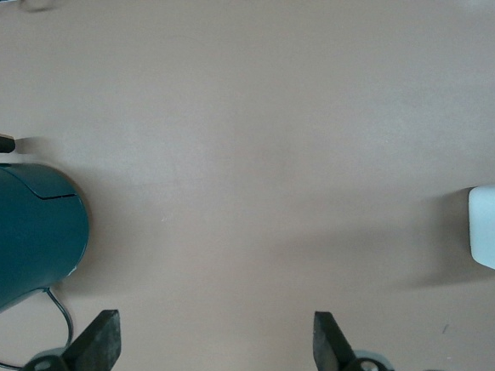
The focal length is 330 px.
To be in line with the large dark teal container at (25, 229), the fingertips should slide 0.274 meters left.
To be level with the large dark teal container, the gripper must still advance 0.276 meters.
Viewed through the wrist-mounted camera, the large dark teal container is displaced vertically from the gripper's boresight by 0.009 meters up.
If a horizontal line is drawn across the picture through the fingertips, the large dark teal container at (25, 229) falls above it.
